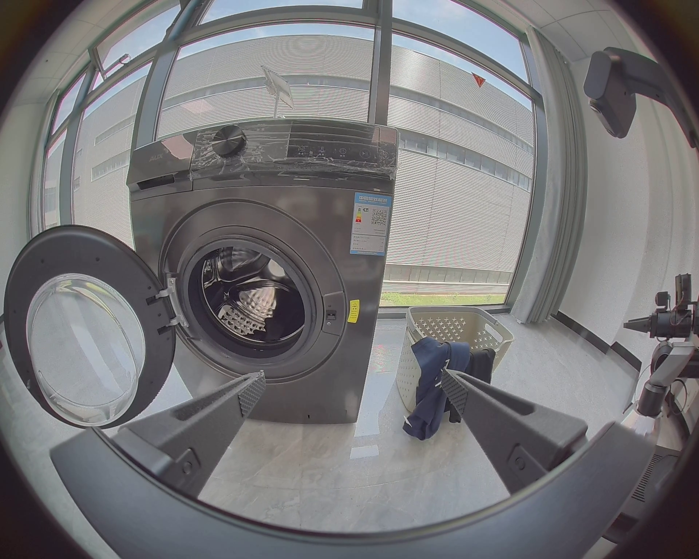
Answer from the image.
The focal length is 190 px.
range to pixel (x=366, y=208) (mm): 319
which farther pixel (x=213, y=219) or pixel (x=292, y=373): pixel (x=292, y=373)
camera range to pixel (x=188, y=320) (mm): 377
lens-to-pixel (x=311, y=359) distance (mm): 434
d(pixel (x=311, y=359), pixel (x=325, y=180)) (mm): 390
